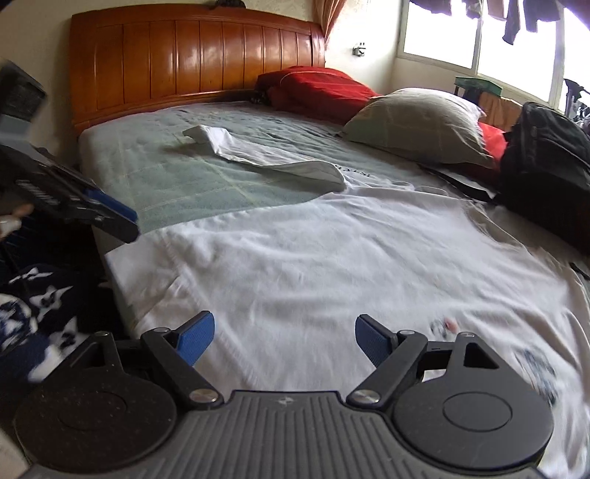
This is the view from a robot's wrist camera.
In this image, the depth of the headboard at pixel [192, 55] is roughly 97.1 cm.
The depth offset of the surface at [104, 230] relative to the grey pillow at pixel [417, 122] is -45.7 cm.
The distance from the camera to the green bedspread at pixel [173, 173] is 40.3 cm.
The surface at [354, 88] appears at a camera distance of 105.1 cm.
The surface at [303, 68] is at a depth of 109.2 cm.
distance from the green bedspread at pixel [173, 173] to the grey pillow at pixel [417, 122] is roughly 61.9 cm
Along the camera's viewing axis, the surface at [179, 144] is 52.9 cm out.
